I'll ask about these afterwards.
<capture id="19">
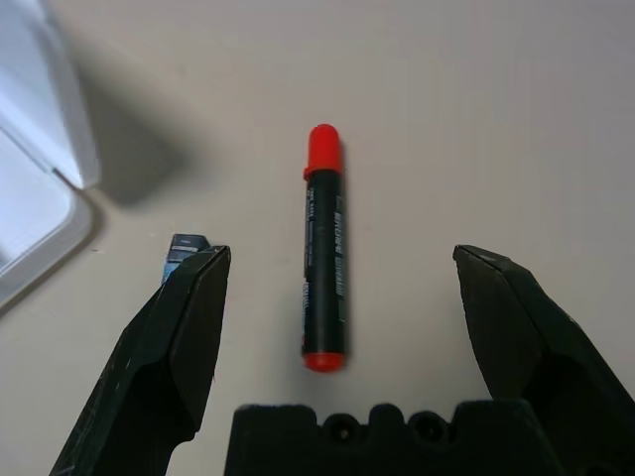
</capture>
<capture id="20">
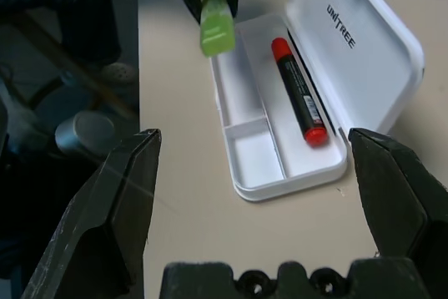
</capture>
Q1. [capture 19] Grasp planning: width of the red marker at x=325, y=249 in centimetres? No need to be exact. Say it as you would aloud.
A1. two centimetres

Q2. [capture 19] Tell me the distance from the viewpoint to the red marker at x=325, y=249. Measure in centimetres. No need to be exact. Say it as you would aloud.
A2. eighteen centimetres

